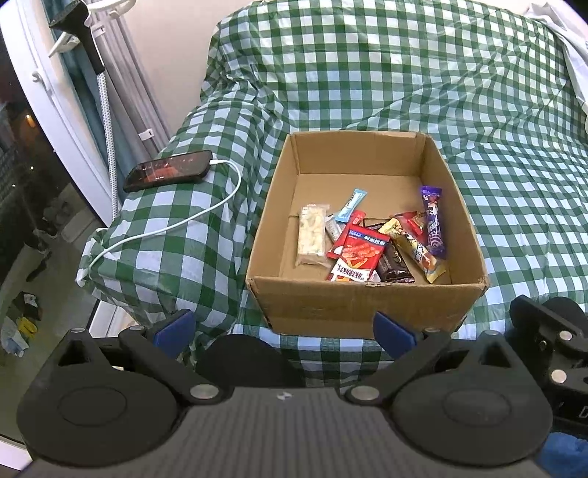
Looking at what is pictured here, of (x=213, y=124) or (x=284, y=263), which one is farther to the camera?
(x=213, y=124)

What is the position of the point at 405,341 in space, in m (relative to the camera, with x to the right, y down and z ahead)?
(0.049, 0.039, 0.100)

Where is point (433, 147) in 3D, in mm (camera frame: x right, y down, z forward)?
(274, -184, 433)

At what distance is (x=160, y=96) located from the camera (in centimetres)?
92.6

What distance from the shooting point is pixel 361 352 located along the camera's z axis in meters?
0.366

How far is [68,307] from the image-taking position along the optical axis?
0.886 m

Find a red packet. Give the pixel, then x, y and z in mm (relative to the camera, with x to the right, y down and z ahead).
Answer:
(358, 253), at (108, 12, 396)

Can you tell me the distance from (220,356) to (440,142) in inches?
28.52

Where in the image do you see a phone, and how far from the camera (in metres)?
(168, 171), 0.419 metres

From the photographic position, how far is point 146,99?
2.826ft

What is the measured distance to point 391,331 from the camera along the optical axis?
114mm

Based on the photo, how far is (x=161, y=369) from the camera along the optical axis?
0.218 feet

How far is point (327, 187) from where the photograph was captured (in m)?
0.541

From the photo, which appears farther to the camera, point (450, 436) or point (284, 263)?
point (284, 263)

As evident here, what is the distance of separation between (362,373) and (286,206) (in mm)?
310

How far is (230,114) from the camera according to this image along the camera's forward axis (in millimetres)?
586

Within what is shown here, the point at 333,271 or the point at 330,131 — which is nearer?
the point at 333,271

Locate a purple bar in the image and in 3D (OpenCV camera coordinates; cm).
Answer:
[433,220], at (23.3, -4.1, 38.8)

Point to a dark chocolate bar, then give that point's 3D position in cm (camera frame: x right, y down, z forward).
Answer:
(394, 266), at (15.8, 3.0, 37.6)

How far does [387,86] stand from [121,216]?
0.731 metres

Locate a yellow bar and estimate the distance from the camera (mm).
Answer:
(415, 248), 373 mm

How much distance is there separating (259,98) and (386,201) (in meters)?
0.469

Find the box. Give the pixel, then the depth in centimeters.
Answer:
(362, 307), 30.4 centimeters
